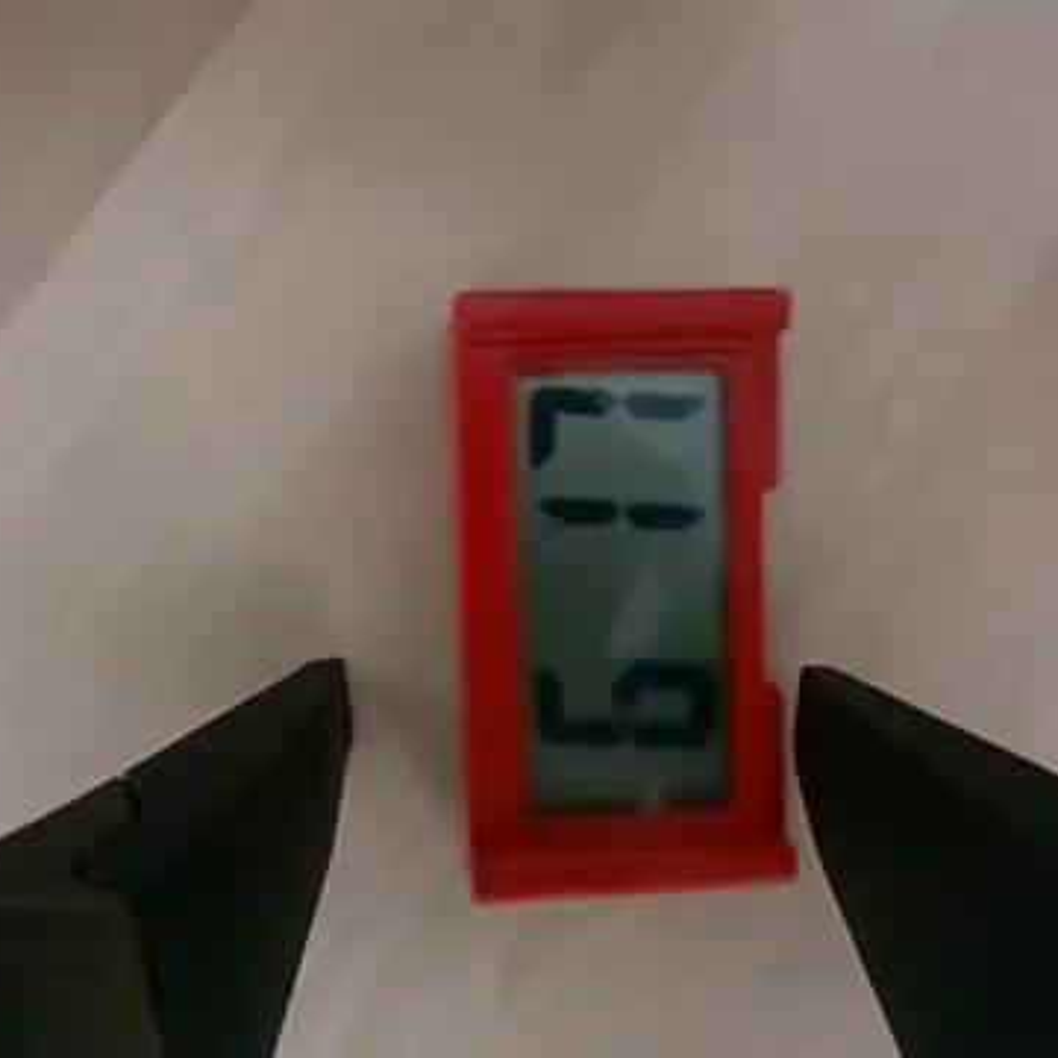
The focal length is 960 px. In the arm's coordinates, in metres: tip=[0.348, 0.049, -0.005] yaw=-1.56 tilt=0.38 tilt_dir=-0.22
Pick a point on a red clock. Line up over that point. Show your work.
Red clock: pixel (624, 592)
Spot straight below the gripper: (566, 705)
Offset right in the picture: about 0.004 m
Offset up in the picture: about 0.013 m
Picture right, in the arm's axes = (cos(yaw), sin(yaw)) = (cos(-1.56), sin(-1.56)) = (0.011, -1.000)
Picture up, in the arm's axes = (-sin(yaw), cos(yaw)) = (1.000, 0.011)
Move = offset right * picture right + offset up * picture up = 0.004 * (0.011, -1.000) + 0.013 * (1.000, 0.011) = (0.013, -0.004) m
New position = tip + move = (0.348, 0.049) + (0.013, -0.004) = (0.361, 0.045) m
Distance to move = sqrt(0.013^2 + (-0.004)^2) = 0.014 m
Already lined up (within 0.02 m)? 0.014 < 0.02, so yes
